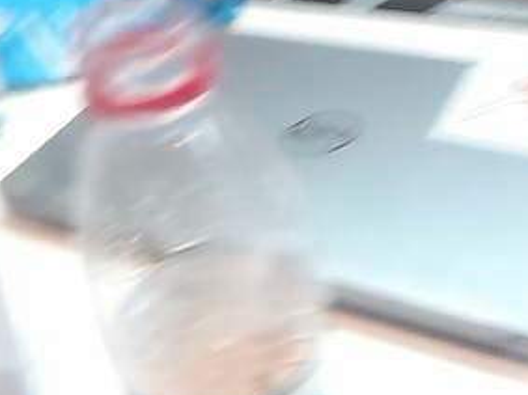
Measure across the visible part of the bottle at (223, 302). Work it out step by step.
Real size ≈ 5.5 cm
Endpoints: (104, 332), (313, 280)
Apparent size = √((313 - 104)² + (332 - 280)²) = 215 px
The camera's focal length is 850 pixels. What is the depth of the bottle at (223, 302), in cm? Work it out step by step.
Distance from the camera = focal length × real size / apparent size = 850 × 5.5 / 215 = 21.7 cm
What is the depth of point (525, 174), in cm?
44.1
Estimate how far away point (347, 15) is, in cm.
66.3
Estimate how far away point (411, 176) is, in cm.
45.1
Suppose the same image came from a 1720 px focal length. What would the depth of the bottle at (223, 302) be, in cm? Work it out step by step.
Distance from the camera = focal length × real size / apparent size = 1720 × 5.5 / 215 = 44.0 cm
